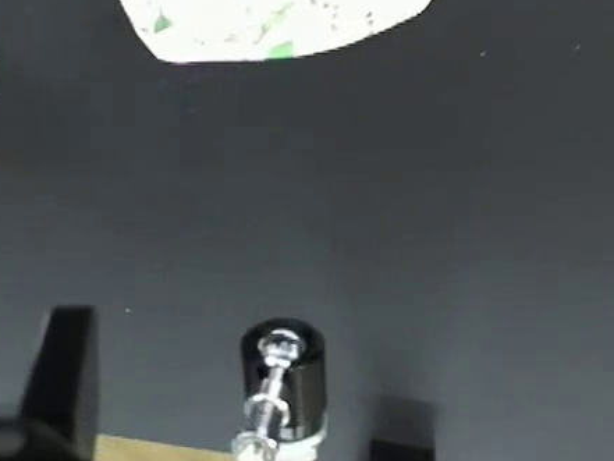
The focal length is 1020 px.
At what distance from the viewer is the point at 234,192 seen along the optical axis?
1.988 ft

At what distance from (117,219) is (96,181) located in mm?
29

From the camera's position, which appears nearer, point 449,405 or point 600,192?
point 600,192

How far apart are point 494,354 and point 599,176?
0.475ft

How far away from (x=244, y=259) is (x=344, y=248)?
0.06 meters

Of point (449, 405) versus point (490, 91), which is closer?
point (490, 91)

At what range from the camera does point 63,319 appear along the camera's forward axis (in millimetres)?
145

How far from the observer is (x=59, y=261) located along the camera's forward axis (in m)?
0.65

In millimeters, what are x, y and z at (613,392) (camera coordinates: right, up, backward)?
(193, -104, -683)

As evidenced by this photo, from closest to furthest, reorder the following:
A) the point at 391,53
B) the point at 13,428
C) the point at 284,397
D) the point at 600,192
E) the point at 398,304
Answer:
the point at 13,428 < the point at 284,397 < the point at 391,53 < the point at 600,192 < the point at 398,304

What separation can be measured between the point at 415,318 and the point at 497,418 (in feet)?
0.34

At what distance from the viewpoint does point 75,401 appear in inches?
4.94

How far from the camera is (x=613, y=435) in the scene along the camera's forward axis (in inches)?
27.78

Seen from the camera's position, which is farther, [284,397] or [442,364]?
[442,364]

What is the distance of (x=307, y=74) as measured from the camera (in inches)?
21.88

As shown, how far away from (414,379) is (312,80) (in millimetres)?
233

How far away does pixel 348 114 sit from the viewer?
1.868 ft

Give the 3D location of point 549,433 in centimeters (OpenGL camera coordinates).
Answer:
(16.0, -13.7, -71.0)

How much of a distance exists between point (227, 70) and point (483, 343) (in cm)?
24.5

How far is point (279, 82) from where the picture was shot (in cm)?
56.0

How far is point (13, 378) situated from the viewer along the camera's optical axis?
717 millimetres

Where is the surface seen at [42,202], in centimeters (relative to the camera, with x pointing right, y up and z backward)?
(-16.4, 1.7, -62.0)

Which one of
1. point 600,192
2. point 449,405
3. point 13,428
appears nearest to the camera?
point 13,428
